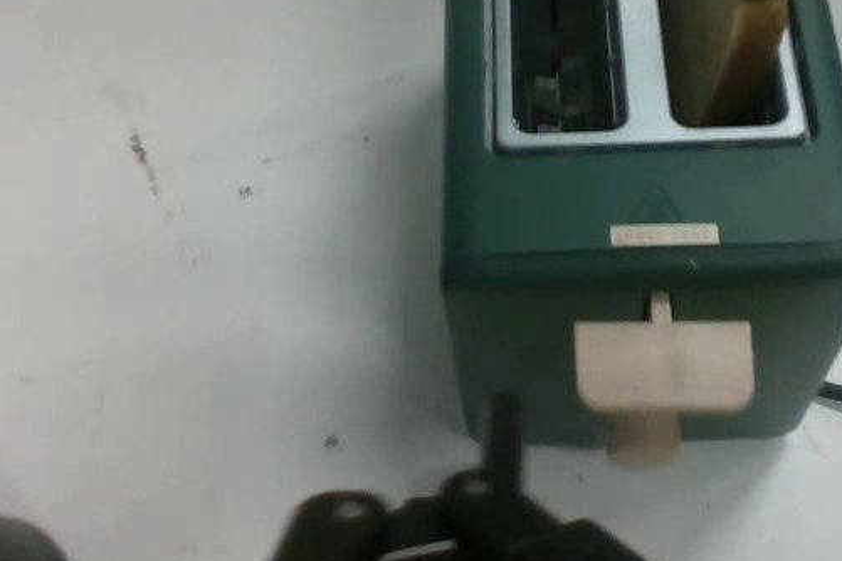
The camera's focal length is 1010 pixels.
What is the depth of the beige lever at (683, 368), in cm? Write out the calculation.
Real size ≈ 5.2 cm
Opposite edges: (586, 405), (751, 343)
Apparent size = √((751 − 586)² + (405 − 343)²) = 176 px
Depth = focal length × real size / apparent size = 1010 × 5.2 / 176 = 29.8 cm
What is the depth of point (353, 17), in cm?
54.6
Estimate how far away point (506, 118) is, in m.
0.31
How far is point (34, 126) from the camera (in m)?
0.51
